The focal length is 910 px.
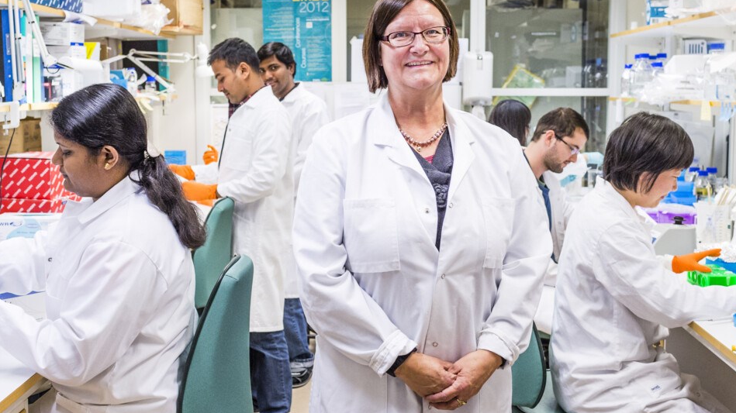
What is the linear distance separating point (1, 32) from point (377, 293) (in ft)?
6.51

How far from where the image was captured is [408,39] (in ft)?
5.96

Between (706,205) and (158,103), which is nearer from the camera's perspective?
(706,205)

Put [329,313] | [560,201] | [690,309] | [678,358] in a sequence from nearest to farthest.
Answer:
[329,313], [690,309], [678,358], [560,201]

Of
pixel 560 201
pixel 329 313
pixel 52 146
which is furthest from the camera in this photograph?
pixel 52 146

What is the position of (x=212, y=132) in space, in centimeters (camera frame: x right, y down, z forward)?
(-102, -49, 596)

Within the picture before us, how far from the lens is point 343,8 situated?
5958 millimetres

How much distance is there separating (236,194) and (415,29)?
1.76m

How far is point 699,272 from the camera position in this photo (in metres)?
2.54

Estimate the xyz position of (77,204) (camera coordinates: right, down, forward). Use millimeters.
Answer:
(-627, -5, 1950)

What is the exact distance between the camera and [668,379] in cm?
224

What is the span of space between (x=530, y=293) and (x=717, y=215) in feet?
5.80

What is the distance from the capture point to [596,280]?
227 cm

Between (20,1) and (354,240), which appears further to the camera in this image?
(20,1)

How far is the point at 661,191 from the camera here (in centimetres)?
238

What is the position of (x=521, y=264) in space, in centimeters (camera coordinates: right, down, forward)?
(31, 12, 185)

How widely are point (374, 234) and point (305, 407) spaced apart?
2221 mm

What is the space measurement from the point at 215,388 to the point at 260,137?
5.74ft

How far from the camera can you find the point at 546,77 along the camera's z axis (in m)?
6.09

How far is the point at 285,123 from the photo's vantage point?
3581 millimetres

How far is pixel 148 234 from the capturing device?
72.7 inches

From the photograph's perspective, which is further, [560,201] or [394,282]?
[560,201]

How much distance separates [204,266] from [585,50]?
153 inches
